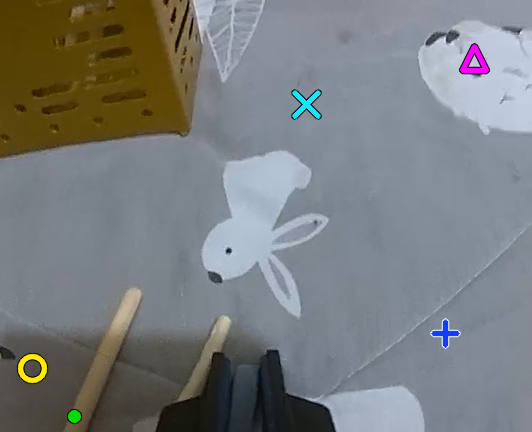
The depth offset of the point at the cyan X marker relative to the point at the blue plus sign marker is 7 centimeters.
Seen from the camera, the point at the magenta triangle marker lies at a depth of 21 centimeters.
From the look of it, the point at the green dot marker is 12 centimeters from the camera.
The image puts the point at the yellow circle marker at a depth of 13 centimeters.
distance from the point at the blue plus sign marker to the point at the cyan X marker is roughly 11 centimeters
